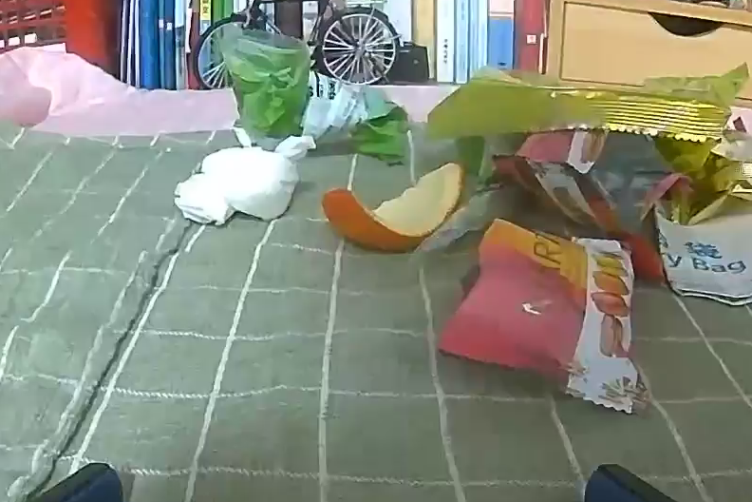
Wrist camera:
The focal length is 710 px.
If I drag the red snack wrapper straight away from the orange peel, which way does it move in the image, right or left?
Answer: right
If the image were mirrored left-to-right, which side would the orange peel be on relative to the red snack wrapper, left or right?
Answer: right
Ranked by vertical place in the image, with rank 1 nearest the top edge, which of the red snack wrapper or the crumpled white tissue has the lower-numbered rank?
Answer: the crumpled white tissue
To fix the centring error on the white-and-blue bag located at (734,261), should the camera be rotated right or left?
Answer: right
